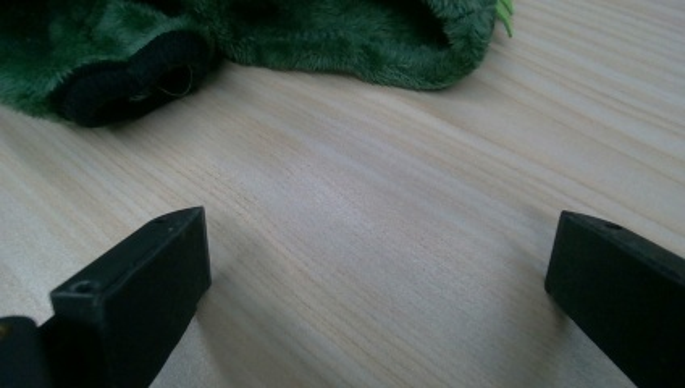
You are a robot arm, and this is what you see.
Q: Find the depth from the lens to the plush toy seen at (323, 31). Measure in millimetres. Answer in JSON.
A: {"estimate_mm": 129}
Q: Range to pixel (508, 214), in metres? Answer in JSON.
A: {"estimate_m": 0.107}
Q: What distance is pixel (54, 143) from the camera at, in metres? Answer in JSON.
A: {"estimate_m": 0.118}
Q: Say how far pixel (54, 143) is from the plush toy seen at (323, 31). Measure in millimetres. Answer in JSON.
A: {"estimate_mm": 101}
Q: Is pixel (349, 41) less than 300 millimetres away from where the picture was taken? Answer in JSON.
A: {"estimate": true}
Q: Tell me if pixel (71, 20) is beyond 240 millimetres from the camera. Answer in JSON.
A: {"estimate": false}
